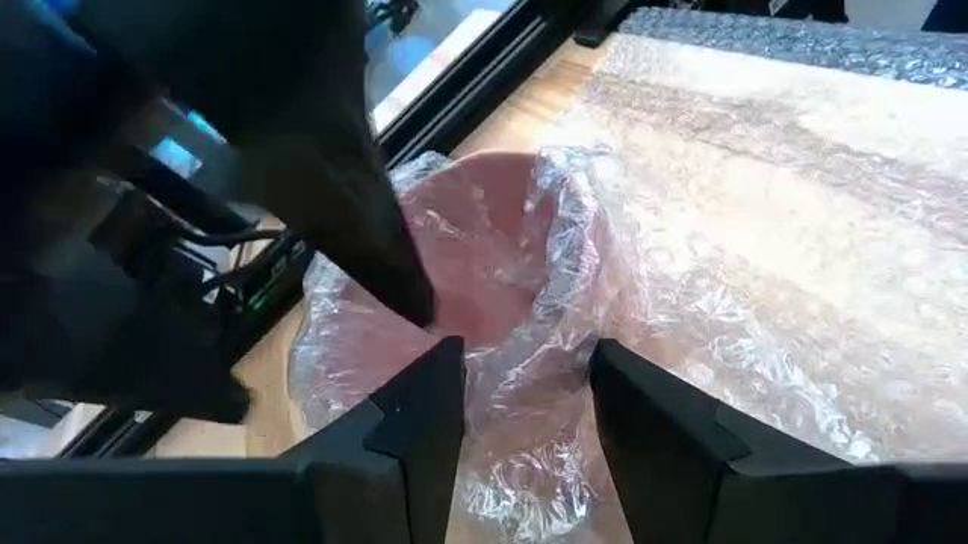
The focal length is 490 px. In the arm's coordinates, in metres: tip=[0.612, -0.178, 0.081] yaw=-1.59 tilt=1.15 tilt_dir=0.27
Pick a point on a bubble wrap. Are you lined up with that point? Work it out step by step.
Bubble wrap: pixel (527, 396)
Where the gripper would land, going straight down: (533, 361)
Gap right in the image ≈ -0.005 m
Gap up in the image ≈ -0.005 m
Image right, in the arm's axes = (cos(yaw), sin(yaw)) = (cos(-1.59), sin(-1.59)) = (-0.019, -1.000)
Image up, in the arm's axes = (-sin(yaw), cos(yaw)) = (1.000, -0.019)
Move = gap right * image right + gap up * image up = -0.005 * (-0.019, -1.000) + (-0.005) * (1.000, -0.019) = (-0.005, 0.005) m
Target = tip + move = (0.612, -0.178) + (-0.005, 0.005) = (0.607, -0.173) m
Length of the move = sqrt((-0.005)^2 + 0.005^2) = 0.007 m
Lined up (within 0.02 m)? 0.007 < 0.02, so yes
